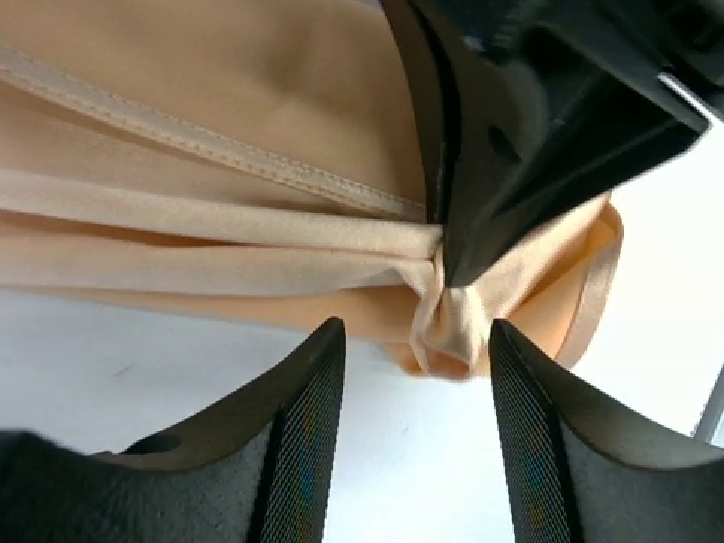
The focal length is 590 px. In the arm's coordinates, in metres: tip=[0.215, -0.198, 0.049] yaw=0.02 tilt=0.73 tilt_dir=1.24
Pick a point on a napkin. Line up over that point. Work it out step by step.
Napkin: at (173, 97)
Spot straight below the gripper: (385, 304)
Gap right in the picture ≈ -0.056 m
Gap up in the picture ≈ 0.060 m
Picture right, in the arm's axes = (cos(yaw), sin(yaw)) = (cos(0.02), sin(0.02)) = (1.000, 0.020)
Picture up, in the arm's axes = (-sin(yaw), cos(yaw)) = (-0.020, 1.000)
Move = gap right × picture right + gap up × picture up = -0.056 × (1.000, 0.020) + 0.060 × (-0.020, 1.000) = (-0.057, 0.059) m
Goal = tip + move = (0.215, -0.198) + (-0.057, 0.059) = (0.158, -0.139) m
Distance to move = √((-0.057)² + 0.059²) = 0.082 m
Lined up to begin with (within 0.02 m)? 0.082 ≥ 0.02, so no
